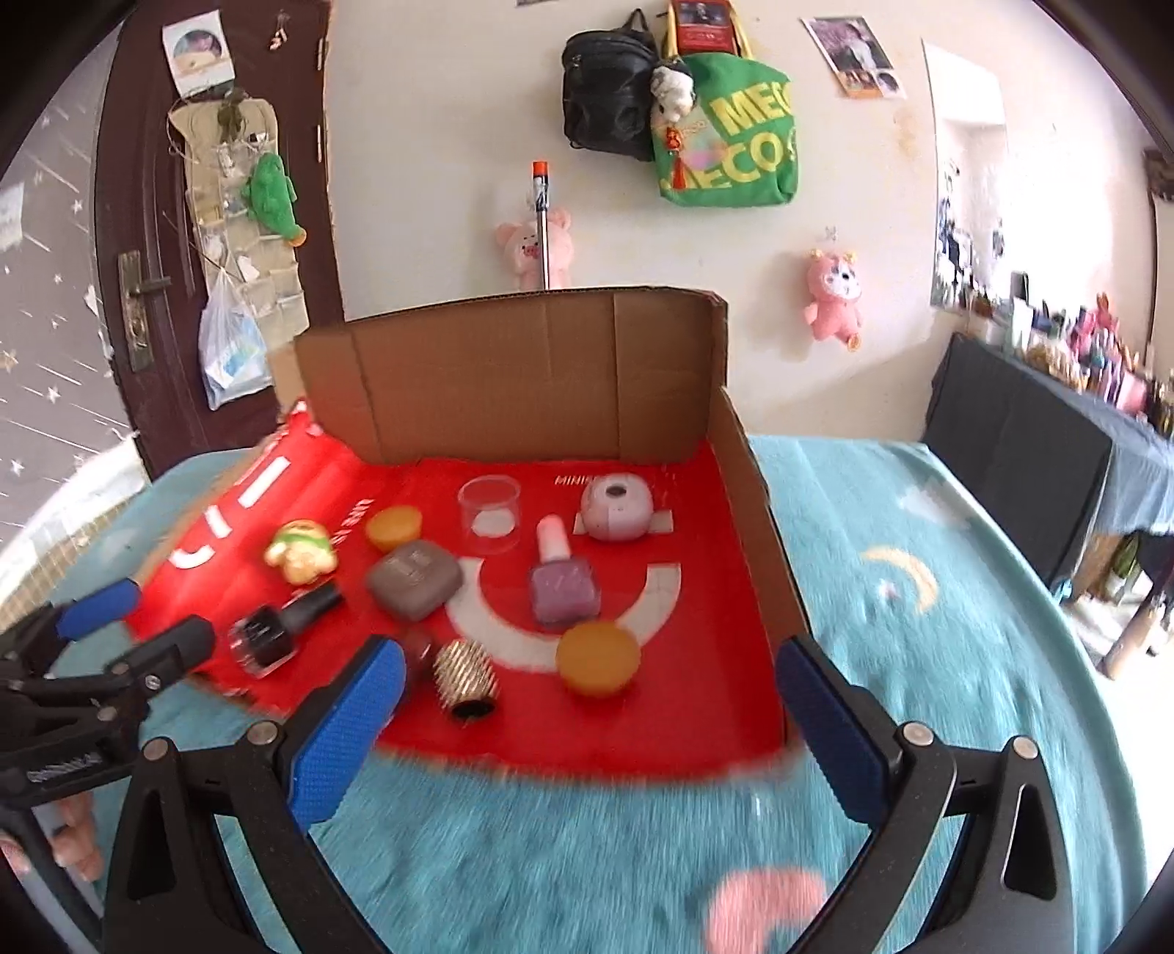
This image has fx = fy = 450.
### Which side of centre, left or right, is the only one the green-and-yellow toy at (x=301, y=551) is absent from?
right

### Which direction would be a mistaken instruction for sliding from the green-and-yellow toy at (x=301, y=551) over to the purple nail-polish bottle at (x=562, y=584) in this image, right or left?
left

